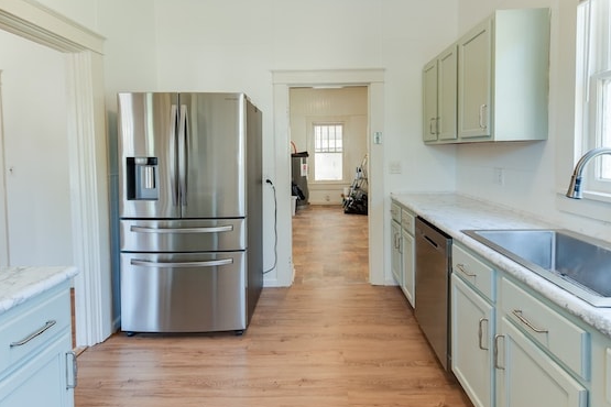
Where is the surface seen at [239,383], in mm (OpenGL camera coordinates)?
(-370, -1012, -2342)

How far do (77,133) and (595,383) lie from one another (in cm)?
295

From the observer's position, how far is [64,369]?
140 cm

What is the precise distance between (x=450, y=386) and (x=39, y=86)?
4.22 metres

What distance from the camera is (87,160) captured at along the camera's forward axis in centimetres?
276

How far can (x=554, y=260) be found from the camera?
1.96m

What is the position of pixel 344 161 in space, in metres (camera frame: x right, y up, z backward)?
(0.96, 1.06, -10.23)

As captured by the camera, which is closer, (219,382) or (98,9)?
(219,382)

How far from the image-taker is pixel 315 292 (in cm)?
386

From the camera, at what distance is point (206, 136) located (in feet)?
9.22

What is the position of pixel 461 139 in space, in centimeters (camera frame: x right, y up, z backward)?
(109, 45, -285)

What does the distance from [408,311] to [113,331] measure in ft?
7.33

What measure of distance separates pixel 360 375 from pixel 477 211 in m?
1.29

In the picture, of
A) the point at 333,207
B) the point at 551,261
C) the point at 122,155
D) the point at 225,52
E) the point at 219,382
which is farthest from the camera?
the point at 333,207

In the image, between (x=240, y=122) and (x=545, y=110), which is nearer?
(x=545, y=110)

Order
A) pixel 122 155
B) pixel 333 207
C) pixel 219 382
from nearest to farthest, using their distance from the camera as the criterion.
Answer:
pixel 219 382, pixel 122 155, pixel 333 207

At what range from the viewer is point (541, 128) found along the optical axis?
2288mm

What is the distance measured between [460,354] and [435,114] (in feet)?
6.76

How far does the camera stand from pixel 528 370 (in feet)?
4.45

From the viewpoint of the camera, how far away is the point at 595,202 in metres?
1.87

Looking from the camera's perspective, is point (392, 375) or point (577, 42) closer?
point (577, 42)

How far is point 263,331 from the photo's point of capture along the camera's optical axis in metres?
3.02

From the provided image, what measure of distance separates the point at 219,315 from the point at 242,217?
0.70m
